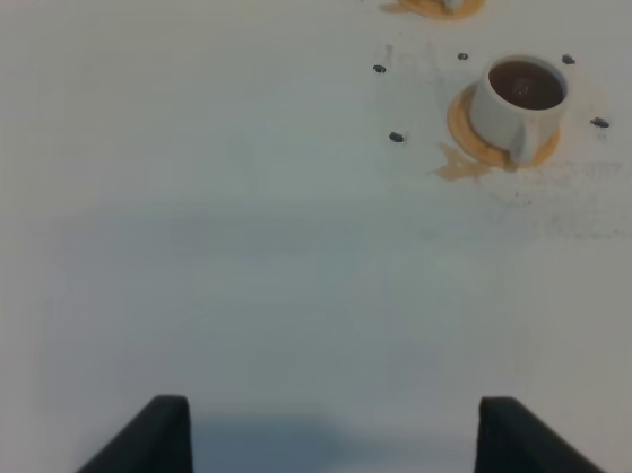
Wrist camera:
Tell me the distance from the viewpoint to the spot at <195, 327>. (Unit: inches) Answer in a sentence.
From where the picture was taken, the spot at <195, 327> is about 14.3 in away.
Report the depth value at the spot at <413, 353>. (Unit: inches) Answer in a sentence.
The estimated depth of the spot at <413, 353> from the camera is 14.3 in.
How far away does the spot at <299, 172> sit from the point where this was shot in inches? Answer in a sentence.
From the look of it, the spot at <299, 172> is 16.8 in from the camera.
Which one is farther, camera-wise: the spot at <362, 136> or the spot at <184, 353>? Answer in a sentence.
Between the spot at <362, 136> and the spot at <184, 353>, the more distant from the lens is the spot at <362, 136>.
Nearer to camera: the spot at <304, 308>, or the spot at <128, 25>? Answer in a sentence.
Comparing the spot at <304, 308> and the spot at <128, 25>, the smaller distance from the camera belongs to the spot at <304, 308>.
